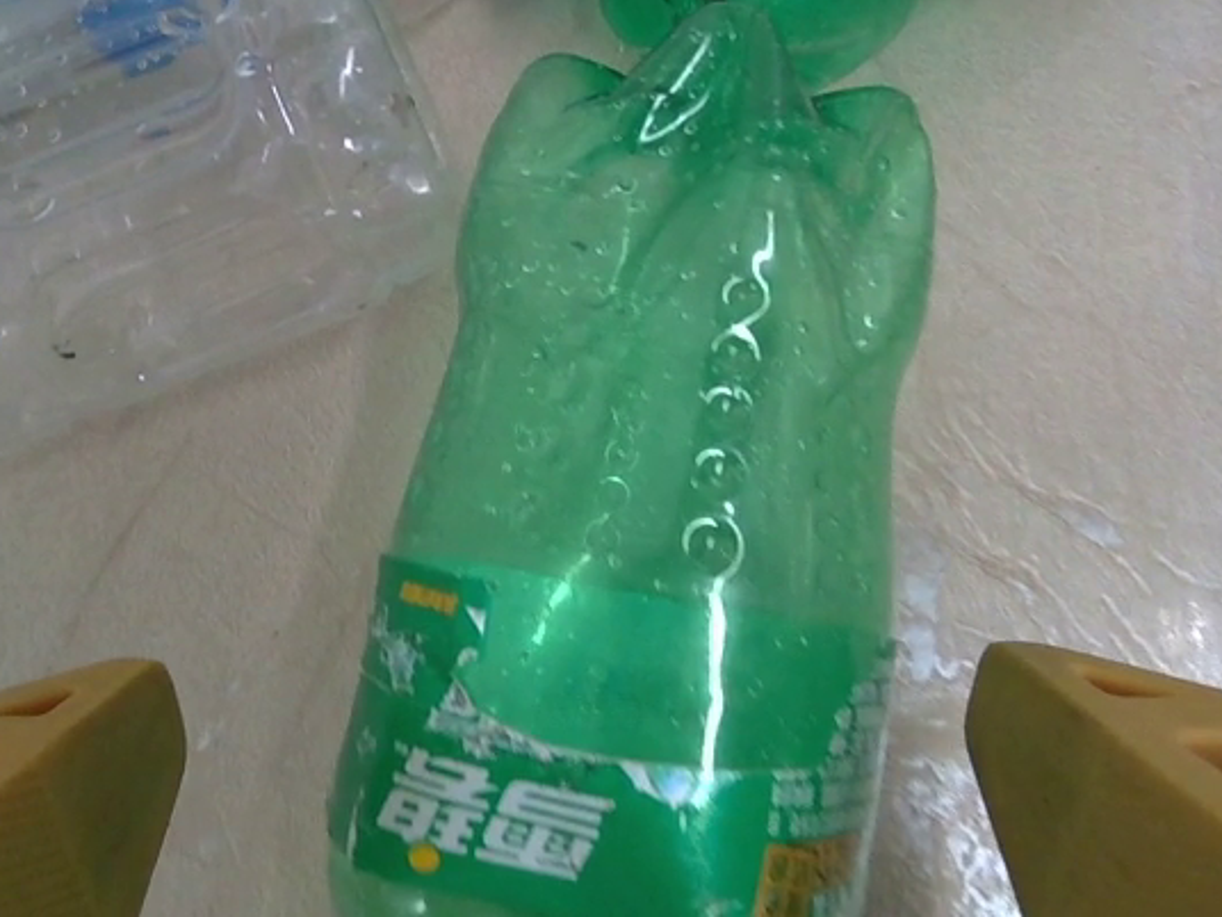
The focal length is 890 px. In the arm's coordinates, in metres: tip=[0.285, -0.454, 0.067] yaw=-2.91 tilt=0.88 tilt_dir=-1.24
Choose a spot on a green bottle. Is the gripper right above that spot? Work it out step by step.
Green bottle: pixel (637, 578)
Going straight down, the gripper lands at: (566, 688)
Error right in the image ≈ 0.008 m
Error up in the image ≈ 0.009 m
Image right, in the arm's axes = (cos(yaw), sin(yaw)) = (cos(-2.91), sin(-2.91)) = (-0.973, -0.230)
Image up, in the arm's axes = (-sin(yaw), cos(yaw)) = (0.230, -0.973)
Move = error right × image right + error up × image up = 0.008 × (-0.973, -0.230) + 0.009 × (0.230, -0.973) = (-0.006, -0.011) m
Goal = tip + move = (0.285, -0.454) + (-0.006, -0.011) = (0.279, -0.465) m
Length of the move = √((-0.006)² + (-0.011)²) = 0.013 m
Lined up (within 0.02 m)? 0.013 < 0.02, so yes
